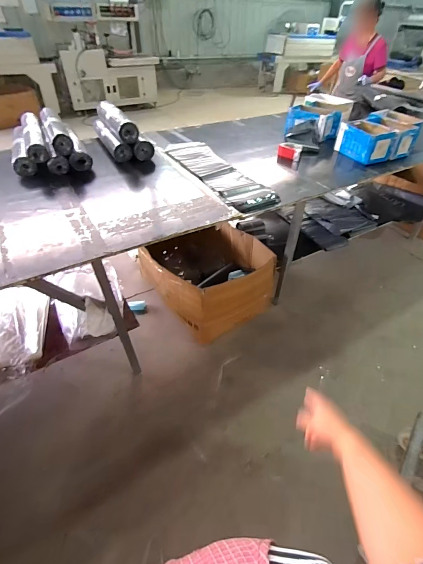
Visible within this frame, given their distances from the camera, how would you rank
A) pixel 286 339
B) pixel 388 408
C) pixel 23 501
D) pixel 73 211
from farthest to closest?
1. pixel 286 339
2. pixel 388 408
3. pixel 23 501
4. pixel 73 211

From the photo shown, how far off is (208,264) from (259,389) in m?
0.941

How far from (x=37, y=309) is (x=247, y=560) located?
1477 mm

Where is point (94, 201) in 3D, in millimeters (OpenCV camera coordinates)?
(-502, -344, 1322)

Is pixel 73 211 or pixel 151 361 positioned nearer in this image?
pixel 73 211

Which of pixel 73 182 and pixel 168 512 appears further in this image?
pixel 73 182

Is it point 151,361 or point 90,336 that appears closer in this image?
point 90,336

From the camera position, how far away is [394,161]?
190.1cm

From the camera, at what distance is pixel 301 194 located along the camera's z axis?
5.142 feet

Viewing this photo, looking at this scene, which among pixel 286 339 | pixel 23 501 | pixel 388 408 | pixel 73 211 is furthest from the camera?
pixel 286 339

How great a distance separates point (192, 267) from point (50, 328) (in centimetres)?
104.1

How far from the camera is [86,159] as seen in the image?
1.476m

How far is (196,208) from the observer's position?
126.4 centimetres

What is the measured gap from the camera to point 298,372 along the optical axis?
1.752 meters

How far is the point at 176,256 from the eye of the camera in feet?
7.290

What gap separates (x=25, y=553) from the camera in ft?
4.116

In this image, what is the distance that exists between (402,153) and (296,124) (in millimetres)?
683

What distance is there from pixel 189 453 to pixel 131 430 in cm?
33.3

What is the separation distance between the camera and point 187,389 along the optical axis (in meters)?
1.574

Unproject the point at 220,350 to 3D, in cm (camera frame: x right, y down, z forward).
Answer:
(4.9, 37.0, 166.0)

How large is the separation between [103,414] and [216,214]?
1166 millimetres

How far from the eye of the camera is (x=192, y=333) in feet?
5.499

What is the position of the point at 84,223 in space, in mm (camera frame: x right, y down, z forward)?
(-477, -220, 1158)
